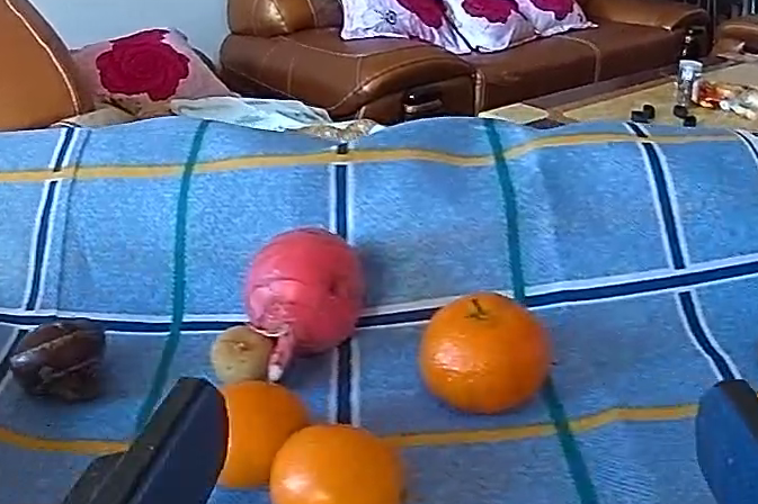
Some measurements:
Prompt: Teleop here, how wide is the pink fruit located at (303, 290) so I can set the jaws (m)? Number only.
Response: 0.048

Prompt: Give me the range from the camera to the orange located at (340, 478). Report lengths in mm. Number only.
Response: 185

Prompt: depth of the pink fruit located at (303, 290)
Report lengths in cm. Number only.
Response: 26.2

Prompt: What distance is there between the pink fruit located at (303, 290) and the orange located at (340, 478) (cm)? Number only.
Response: 9.2

